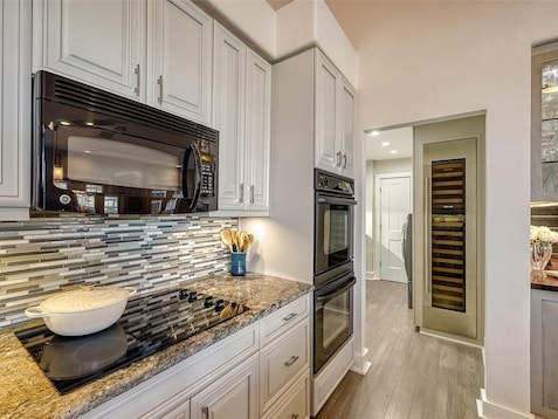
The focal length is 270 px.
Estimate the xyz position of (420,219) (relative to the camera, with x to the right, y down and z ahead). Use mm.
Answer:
(1565, 114, 3330)

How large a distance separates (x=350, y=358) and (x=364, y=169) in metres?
1.67

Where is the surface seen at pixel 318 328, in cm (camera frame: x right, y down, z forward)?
(24, 79, 185)

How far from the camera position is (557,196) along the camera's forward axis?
195 cm

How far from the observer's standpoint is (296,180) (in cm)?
186

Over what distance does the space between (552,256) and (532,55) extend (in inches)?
77.9

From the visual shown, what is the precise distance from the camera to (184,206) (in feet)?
4.04

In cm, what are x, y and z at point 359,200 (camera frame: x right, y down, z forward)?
(71, -8, 260)

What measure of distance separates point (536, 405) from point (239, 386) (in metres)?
2.00

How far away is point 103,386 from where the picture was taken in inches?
26.7

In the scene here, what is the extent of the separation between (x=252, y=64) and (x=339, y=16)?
1.15m

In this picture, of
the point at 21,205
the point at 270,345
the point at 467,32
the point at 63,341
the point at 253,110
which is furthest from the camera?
the point at 467,32

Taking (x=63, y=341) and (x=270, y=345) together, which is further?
(x=270, y=345)

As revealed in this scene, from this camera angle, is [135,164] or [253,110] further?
[253,110]

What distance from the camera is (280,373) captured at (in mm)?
1486

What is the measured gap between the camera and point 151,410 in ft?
2.69

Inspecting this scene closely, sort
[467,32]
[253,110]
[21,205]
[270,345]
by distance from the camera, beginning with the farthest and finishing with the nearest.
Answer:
[467,32] → [253,110] → [270,345] → [21,205]

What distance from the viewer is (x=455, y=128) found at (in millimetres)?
3130

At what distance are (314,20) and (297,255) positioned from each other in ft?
5.11

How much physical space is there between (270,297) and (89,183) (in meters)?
1.06

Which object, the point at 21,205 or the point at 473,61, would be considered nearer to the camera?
the point at 21,205

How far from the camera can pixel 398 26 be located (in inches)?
93.0

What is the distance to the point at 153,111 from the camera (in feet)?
3.65
